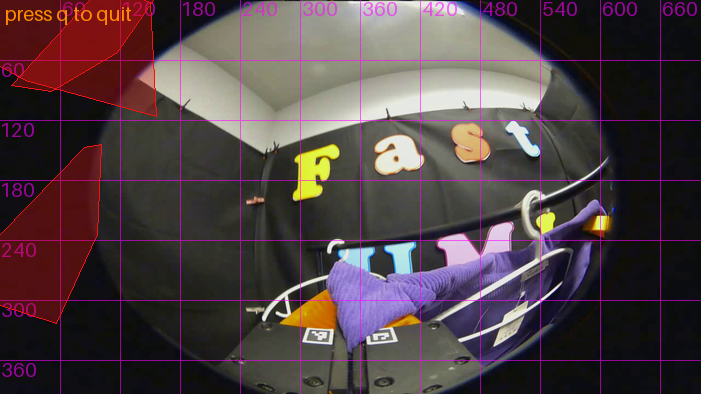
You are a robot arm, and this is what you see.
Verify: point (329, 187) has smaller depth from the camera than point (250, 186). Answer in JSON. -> {"answer": true}
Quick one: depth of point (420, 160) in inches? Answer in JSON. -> {"answer_in": 28.2}
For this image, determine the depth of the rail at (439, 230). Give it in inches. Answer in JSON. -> {"answer_in": 8.4}
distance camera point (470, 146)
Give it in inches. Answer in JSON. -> {"answer_in": 25.1}
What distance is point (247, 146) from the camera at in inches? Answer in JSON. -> {"answer_in": 40.3}
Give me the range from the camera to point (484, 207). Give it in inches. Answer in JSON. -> {"answer_in": 21.3}
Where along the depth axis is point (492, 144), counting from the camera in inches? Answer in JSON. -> {"answer_in": 23.1}
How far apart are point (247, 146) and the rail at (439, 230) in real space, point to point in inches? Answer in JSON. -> {"answer_in": 49.5}
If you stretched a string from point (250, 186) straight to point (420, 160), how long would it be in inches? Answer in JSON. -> {"answer_in": 38.5}
